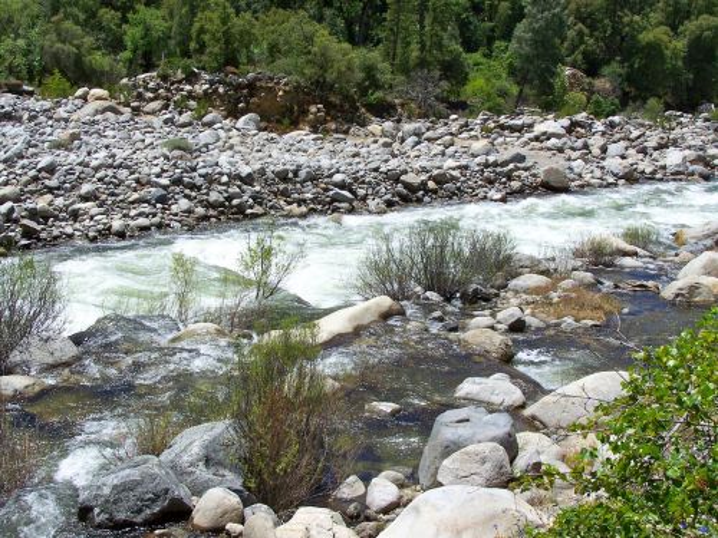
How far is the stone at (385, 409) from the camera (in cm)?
696.9
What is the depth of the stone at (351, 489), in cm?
545.7
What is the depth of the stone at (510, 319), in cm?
944.5
